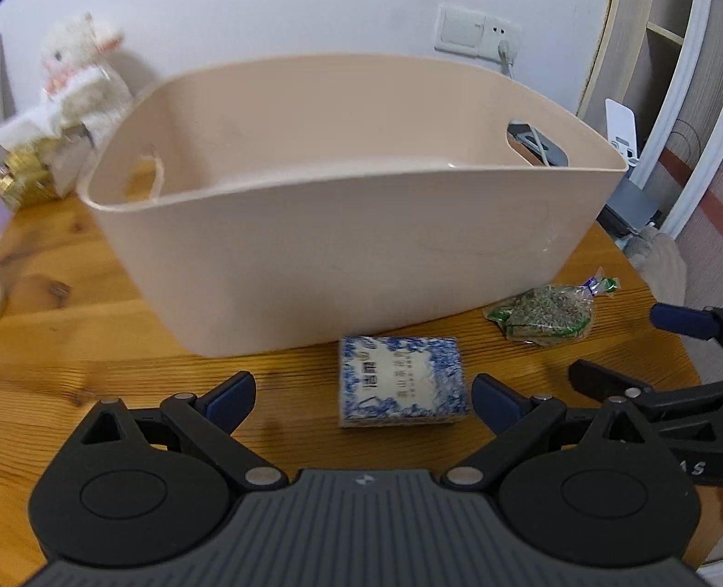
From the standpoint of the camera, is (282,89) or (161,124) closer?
(161,124)

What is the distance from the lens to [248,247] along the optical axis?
11.4 cm

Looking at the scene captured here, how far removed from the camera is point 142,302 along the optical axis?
8.17 inches

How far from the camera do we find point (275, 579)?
0.114 feet

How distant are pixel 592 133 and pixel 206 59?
53.4 centimetres

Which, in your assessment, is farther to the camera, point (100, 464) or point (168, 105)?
point (168, 105)

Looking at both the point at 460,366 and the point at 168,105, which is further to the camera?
the point at 168,105

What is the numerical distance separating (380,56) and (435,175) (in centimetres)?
21.3

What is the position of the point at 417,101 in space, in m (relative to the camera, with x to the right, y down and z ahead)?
(0.052, -0.180, 0.283)

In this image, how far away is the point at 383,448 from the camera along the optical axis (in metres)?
0.16

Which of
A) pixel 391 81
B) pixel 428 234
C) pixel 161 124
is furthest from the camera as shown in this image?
pixel 391 81

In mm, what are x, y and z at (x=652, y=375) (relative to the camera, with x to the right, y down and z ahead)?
(232, 66, 196)

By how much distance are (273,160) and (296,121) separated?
0.04m

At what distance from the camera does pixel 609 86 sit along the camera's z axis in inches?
20.93

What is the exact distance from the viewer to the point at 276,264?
126mm

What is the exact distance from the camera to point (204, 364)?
0.18m

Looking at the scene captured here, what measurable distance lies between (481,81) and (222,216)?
0.940 ft

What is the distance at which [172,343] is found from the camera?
0.623ft

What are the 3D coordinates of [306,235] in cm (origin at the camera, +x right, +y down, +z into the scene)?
(-1.9, -2.0, 11.7)

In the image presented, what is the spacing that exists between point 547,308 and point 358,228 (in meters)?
0.14

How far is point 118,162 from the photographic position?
13.3 cm

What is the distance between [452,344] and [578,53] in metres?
0.75

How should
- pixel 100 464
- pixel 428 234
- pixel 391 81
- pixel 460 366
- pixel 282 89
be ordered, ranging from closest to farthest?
pixel 100 464 → pixel 428 234 → pixel 460 366 → pixel 282 89 → pixel 391 81
